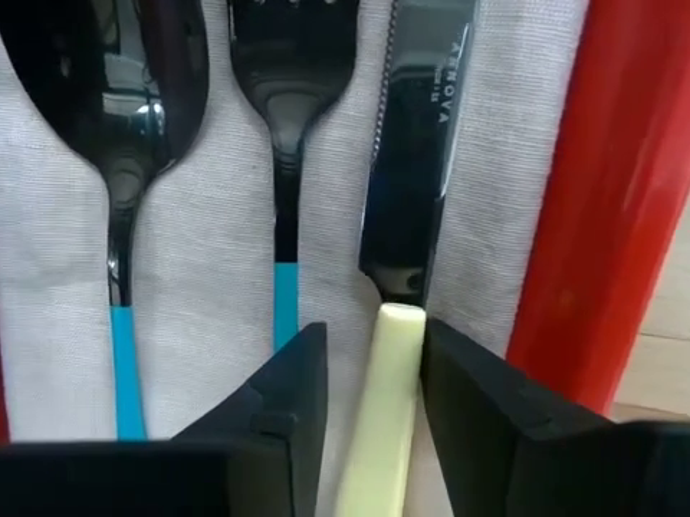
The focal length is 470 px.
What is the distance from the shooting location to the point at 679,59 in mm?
81

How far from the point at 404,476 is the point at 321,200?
69mm

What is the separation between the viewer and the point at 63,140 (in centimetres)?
9.9

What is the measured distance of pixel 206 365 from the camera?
11.4 cm

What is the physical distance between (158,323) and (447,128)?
0.261 feet

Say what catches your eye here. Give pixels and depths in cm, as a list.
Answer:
- grey napkin (48, 287): 10.8 cm
- teal-handled spoon (121, 158): 9.7 cm
- teal-handled fork (283, 129): 9.4 cm
- cream-handled knife (413, 171): 9.2 cm

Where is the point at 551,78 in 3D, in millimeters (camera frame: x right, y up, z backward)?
(37, 33, -86)

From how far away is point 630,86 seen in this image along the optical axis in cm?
8.3

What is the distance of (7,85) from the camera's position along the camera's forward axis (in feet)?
0.33

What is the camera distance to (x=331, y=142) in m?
0.09

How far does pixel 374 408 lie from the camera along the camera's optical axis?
106mm

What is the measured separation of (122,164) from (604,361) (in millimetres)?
108

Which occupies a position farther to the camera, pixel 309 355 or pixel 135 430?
pixel 135 430

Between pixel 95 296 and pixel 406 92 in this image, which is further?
pixel 95 296

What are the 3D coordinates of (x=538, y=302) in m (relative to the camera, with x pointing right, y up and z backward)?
(0.040, -0.009, -0.097)

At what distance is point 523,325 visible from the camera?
0.10m

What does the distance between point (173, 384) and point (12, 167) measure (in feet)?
0.20
